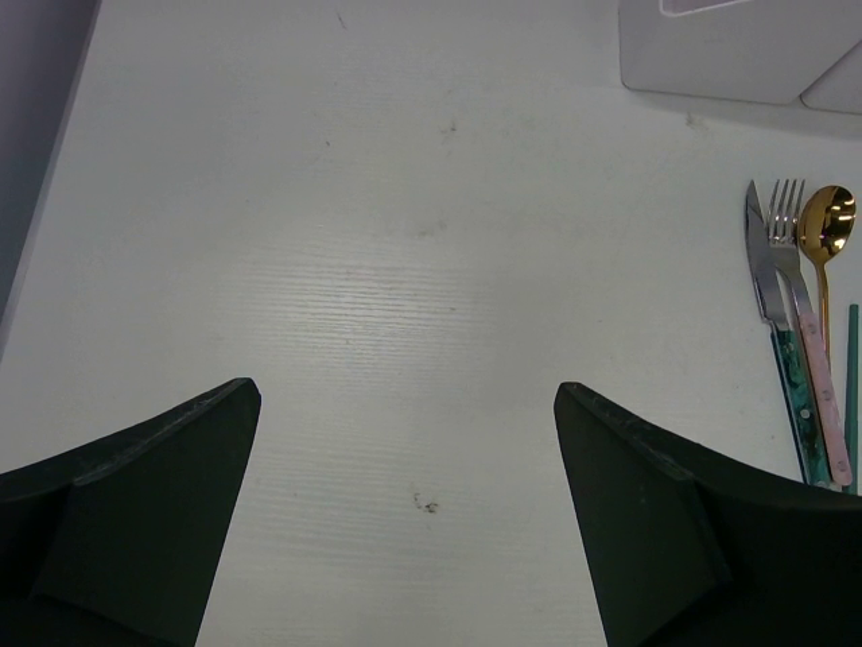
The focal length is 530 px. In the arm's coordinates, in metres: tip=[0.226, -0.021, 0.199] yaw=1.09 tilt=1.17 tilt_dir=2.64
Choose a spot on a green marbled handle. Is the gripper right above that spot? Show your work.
Green marbled handle: at (795, 383)
Spot straight below the gripper: (400, 445)
Error right in the picture ≈ 0.264 m
Error up in the picture ≈ 0.041 m
Picture right, in the arm's axes = (cos(yaw), sin(yaw)) = (cos(1.09), sin(1.09)) = (0.462, 0.887)
Picture up, in the arm's axes = (-sin(yaw), cos(yaw)) = (-0.887, 0.462)
Move = error right × picture right + error up × picture up = 0.264 × (0.462, 0.887) + 0.041 × (-0.887, 0.462) = (0.086, 0.253) m
Goal = tip + move = (0.226, -0.021) + (0.086, 0.253) = (0.312, 0.232) m
Length of the move = √(0.086² + 0.253²) = 0.267 m
Lined up (within 0.02 m)? 0.267 ≥ 0.02, so no
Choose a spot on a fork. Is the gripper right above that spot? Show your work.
Fork: at (783, 219)
Spot straight below the gripper: (400, 445)
Error right in the picture ≈ 0.283 m
Error up in the picture ≈ 0.165 m
Picture right, in the arm's axes = (cos(yaw), sin(yaw)) = (cos(1.09), sin(1.09)) = (0.462, 0.887)
Picture up, in the arm's axes = (-sin(yaw), cos(yaw)) = (-0.887, 0.462)
Move = error right × picture right + error up × picture up = 0.283 × (0.462, 0.887) + 0.165 × (-0.887, 0.462) = (-0.016, 0.327) m
Goal = tip + move = (0.226, -0.021) + (-0.016, 0.327) = (0.210, 0.306) m
Length of the move = √((-0.016)² + 0.327²) = 0.327 m
Lined up (within 0.02 m)? 0.327 ≥ 0.02, so no
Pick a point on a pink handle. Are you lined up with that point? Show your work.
Pink handle: at (815, 351)
Spot straight below the gripper: (400, 445)
Error right in the picture ≈ 0.279 m
Error up in the picture ≈ 0.062 m
Picture right, in the arm's axes = (cos(yaw), sin(yaw)) = (cos(1.09), sin(1.09)) = (0.462, 0.887)
Picture up, in the arm's axes = (-sin(yaw), cos(yaw)) = (-0.887, 0.462)
Move = error right × picture right + error up × picture up = 0.279 × (0.462, 0.887) + 0.062 × (-0.887, 0.462) = (0.074, 0.276) m
Goal = tip + move = (0.226, -0.021) + (0.074, 0.276) = (0.300, 0.255) m
Length of the move = √(0.074² + 0.276²) = 0.286 m
Lined up (within 0.02 m)? 0.286 ≥ 0.02, so no
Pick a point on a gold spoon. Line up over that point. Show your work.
Gold spoon: at (827, 219)
Spot straight below the gripper: (400, 445)
Error right in the picture ≈ 0.301 m
Error up in the picture ≈ 0.157 m
Picture right, in the arm's axes = (cos(yaw), sin(yaw)) = (cos(1.09), sin(1.09)) = (0.462, 0.887)
Picture up, in the arm's axes = (-sin(yaw), cos(yaw)) = (-0.887, 0.462)
Move = error right × picture right + error up × picture up = 0.301 × (0.462, 0.887) + 0.157 × (-0.887, 0.462) = (0.000, 0.340) m
Goal = tip + move = (0.226, -0.021) + (0.000, 0.340) = (0.226, 0.319) m
Length of the move = √(0.000² + 0.340²) = 0.340 m
Already lined up (within 0.02 m)? 0.340 ≥ 0.02, so no
